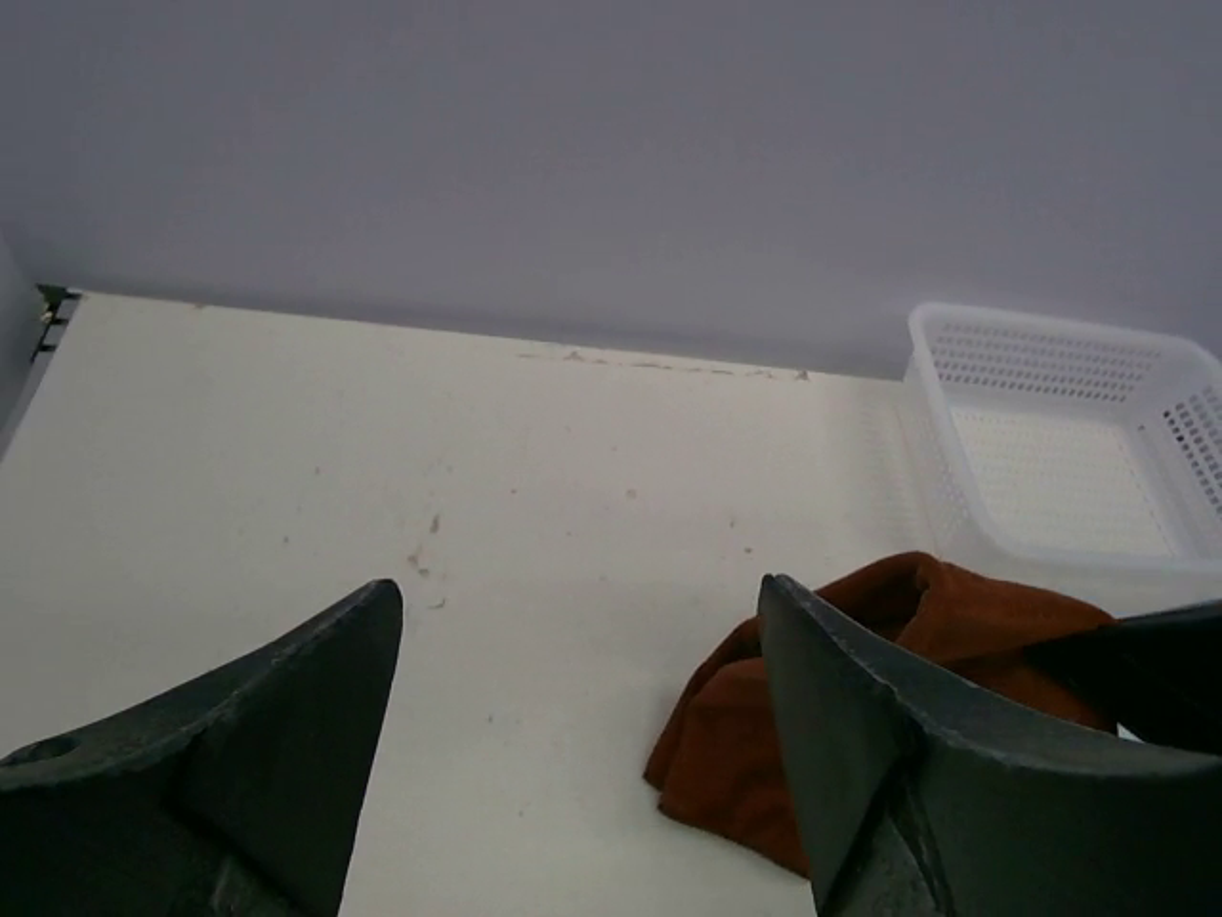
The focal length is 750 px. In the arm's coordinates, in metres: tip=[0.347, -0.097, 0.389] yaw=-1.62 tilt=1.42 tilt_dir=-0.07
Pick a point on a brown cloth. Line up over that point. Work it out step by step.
Brown cloth: pixel (715, 763)
Where the gripper would land: (487, 828)
Error right in the image ≈ 0.138 m
Error up in the image ≈ 0.037 m
Image right, in the arm's axes = (cos(yaw), sin(yaw)) = (cos(-1.62), sin(-1.62)) = (-0.049, -0.999)
Image up, in the arm's axes = (-sin(yaw), cos(yaw)) = (0.999, -0.049)
Move = error right × image right + error up × image up = 0.138 × (-0.049, -0.999) + 0.037 × (0.999, -0.049) = (0.030, -0.140) m
New position = tip + move = (0.347, -0.097) + (0.030, -0.140) = (0.377, -0.237) m
Length of the move = √(0.030² + (-0.140)²) = 0.143 m
Already lined up (within 0.02 m)? 0.143 ≥ 0.02, so no
